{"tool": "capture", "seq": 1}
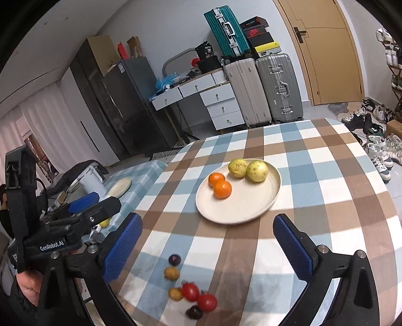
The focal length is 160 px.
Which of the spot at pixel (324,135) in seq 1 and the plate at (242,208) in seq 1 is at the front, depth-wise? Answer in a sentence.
Measured from the camera, the closer of the spot at pixel (324,135) in seq 1 and the plate at (242,208) in seq 1 is the plate at (242,208) in seq 1.
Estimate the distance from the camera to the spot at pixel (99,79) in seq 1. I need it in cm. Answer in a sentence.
The z-distance from the camera to the spot at pixel (99,79) in seq 1 is 182.5 centimetres.
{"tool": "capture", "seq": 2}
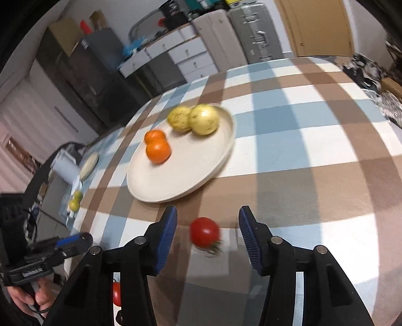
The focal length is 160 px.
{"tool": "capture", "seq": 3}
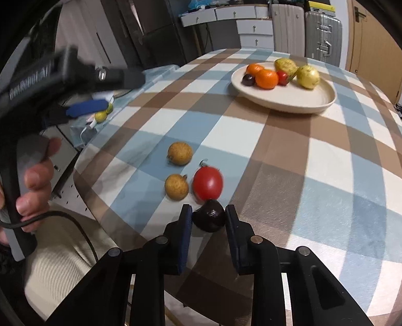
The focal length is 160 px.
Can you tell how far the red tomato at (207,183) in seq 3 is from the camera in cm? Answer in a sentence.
The distance from the camera to the red tomato at (207,183) in seq 3 is 13.8 centimetres.
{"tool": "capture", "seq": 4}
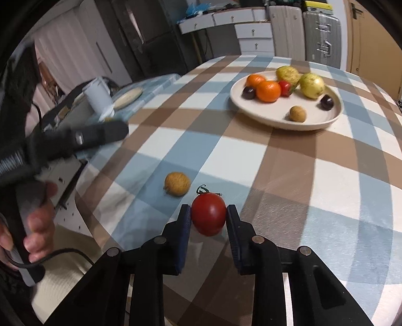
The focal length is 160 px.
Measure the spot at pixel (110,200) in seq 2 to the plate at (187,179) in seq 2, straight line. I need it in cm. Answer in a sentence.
Between the spot at pixel (110,200) in seq 2 and the plate at (187,179) in seq 2, the distance is 19.3 centimetres.
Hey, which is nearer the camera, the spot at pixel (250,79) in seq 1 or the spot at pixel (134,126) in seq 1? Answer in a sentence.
Comparing the spot at pixel (250,79) in seq 1 with the spot at pixel (134,126) in seq 1, the nearer to the camera is the spot at pixel (250,79) in seq 1.
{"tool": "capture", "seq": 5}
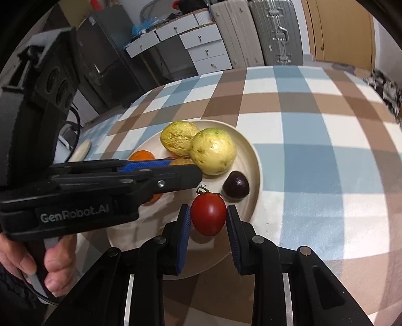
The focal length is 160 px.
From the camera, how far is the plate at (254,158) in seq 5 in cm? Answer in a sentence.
From where the picture was taken, the plate at (254,158) in seq 5 is about 14.6 centimetres away.
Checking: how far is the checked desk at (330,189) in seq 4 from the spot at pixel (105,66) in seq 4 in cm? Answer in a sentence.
The Euclidean distance from the checked desk at (330,189) in seq 4 to the spot at pixel (105,66) in seq 4 measures 357.3 centimetres.
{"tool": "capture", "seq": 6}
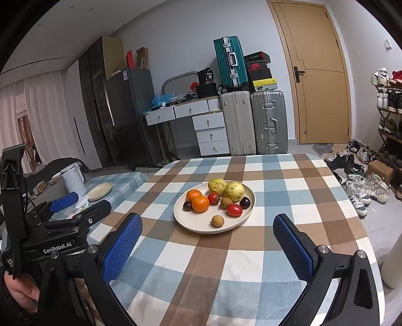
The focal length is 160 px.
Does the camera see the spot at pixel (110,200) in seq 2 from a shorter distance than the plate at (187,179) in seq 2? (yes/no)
No
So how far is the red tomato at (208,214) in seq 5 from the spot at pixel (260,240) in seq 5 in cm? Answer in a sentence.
The segment joining the red tomato at (208,214) in seq 5 and the spot at pixel (260,240) in seq 5 has a length of 4.6 centimetres.
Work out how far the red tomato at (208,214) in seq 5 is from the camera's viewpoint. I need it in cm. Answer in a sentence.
The distance between the lens and the red tomato at (208,214) in seq 5 is 11.0 centimetres.
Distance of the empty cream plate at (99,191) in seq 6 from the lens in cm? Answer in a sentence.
The empty cream plate at (99,191) in seq 6 appears at a camera distance of 81.1 centimetres.
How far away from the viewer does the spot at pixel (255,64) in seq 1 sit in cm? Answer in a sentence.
The camera sees the spot at pixel (255,64) in seq 1 at a depth of 125.0 centimetres.
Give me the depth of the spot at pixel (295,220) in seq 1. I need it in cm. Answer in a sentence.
The distance between the camera and the spot at pixel (295,220) in seq 1 comes out to 23.3 centimetres.
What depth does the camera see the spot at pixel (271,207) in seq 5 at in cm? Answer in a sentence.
The spot at pixel (271,207) in seq 5 has a depth from the camera of 13.6 centimetres.
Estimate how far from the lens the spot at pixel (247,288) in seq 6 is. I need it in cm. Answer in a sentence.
Looking through the camera, the spot at pixel (247,288) in seq 6 is about 17.6 centimetres away.
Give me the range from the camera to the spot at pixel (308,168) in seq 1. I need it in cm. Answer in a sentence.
The range from the camera to the spot at pixel (308,168) in seq 1 is 31.4 centimetres.
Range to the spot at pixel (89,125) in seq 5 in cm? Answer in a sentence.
From the lens, the spot at pixel (89,125) in seq 5 is about 251.6 centimetres away.
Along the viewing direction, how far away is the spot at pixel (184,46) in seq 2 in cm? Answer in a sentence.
Along the camera's viewing axis, the spot at pixel (184,46) in seq 2 is 118.6 centimetres out.
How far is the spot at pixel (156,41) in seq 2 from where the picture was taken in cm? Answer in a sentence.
Seen from the camera, the spot at pixel (156,41) in seq 2 lies at a depth of 116.8 centimetres.
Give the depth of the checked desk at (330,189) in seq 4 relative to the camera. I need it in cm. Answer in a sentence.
The checked desk at (330,189) in seq 4 appears at a camera distance of 12.6 centimetres.
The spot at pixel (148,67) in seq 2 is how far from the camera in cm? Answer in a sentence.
The camera is separated from the spot at pixel (148,67) in seq 2 by 181.2 centimetres.
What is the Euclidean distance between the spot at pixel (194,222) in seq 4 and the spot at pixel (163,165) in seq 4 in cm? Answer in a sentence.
The straight-line distance between the spot at pixel (194,222) in seq 4 and the spot at pixel (163,165) in seq 4 is 11.9 centimetres.
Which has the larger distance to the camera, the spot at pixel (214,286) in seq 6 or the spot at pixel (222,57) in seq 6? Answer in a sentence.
Of the spot at pixel (214,286) in seq 6 and the spot at pixel (222,57) in seq 6, the more remote from the camera is the spot at pixel (222,57) in seq 6.
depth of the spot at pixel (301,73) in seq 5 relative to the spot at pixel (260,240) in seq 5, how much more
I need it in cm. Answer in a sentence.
The depth offset of the spot at pixel (301,73) in seq 5 relative to the spot at pixel (260,240) in seq 5 is 18.8 centimetres.
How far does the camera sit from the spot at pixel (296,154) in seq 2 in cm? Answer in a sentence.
Looking through the camera, the spot at pixel (296,154) in seq 2 is about 16.3 centimetres away.
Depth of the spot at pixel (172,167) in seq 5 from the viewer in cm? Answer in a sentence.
The camera sees the spot at pixel (172,167) in seq 5 at a depth of 11.3 centimetres.
